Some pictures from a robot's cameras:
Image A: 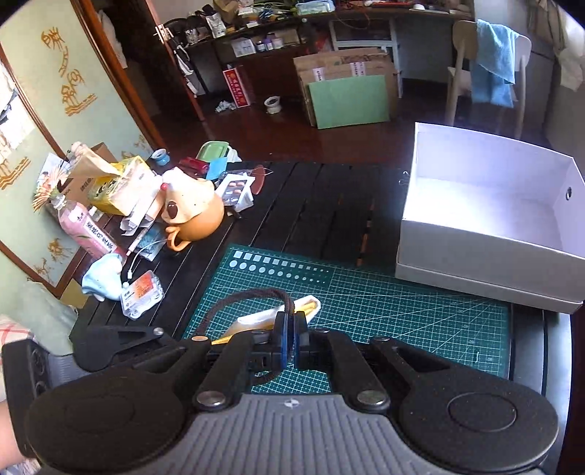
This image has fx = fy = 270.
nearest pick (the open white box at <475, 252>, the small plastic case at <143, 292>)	the open white box
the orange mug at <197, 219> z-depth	43.1 cm
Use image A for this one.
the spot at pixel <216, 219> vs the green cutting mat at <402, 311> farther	the spot at pixel <216, 219>
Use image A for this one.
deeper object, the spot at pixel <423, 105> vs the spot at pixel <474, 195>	the spot at pixel <423, 105>
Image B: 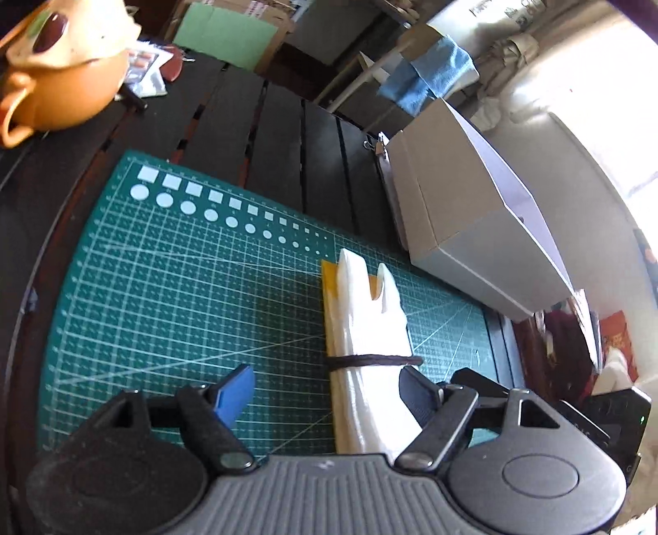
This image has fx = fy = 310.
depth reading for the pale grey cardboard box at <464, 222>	24.7 cm
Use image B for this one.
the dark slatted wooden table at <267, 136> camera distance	26.8 cm
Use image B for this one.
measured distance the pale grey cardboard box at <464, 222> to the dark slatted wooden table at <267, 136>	20.4 cm
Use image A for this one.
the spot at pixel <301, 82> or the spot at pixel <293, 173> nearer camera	the spot at pixel <293, 173>
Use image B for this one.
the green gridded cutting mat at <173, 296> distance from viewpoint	15.5 cm
